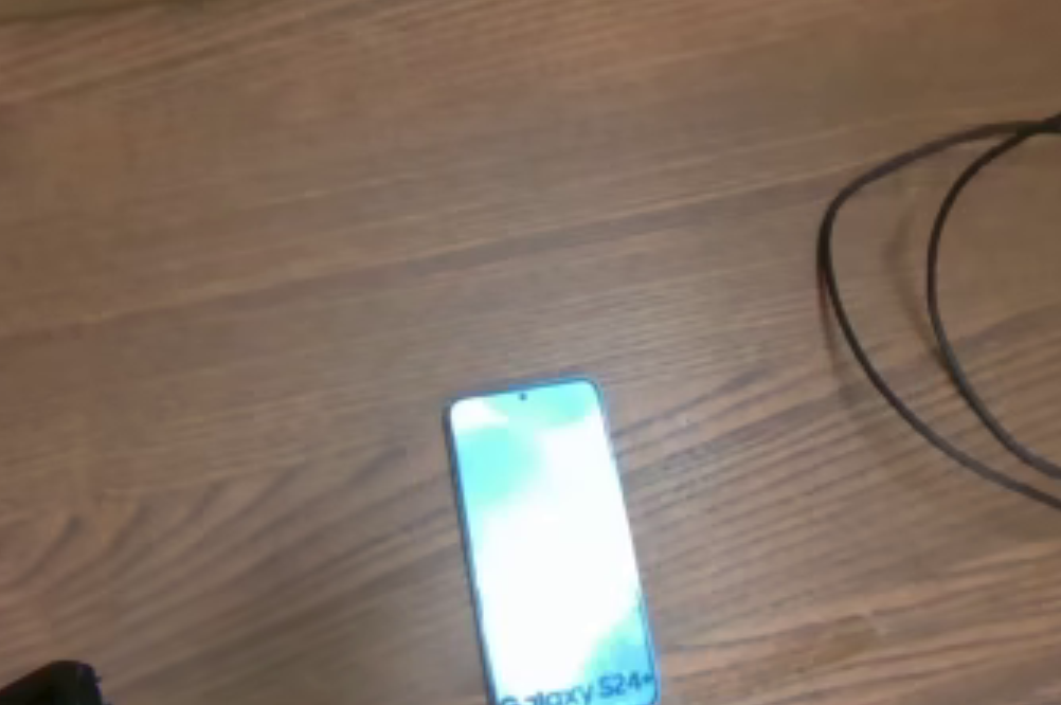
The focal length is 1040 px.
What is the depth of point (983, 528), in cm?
52.4
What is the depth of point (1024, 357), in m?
0.55
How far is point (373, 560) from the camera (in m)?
0.47
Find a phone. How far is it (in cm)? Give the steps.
Location: (570, 668)
Edges: (471, 573), (630, 541)
Size in pixels = sqrt((630 - 471)^2 + (573 - 541)^2) = 162 px
Actual size ≈ 7.5 cm
Depth = focal length * actual size / size in pixels = 1040 * 7.5 / 162 = 48.1 cm
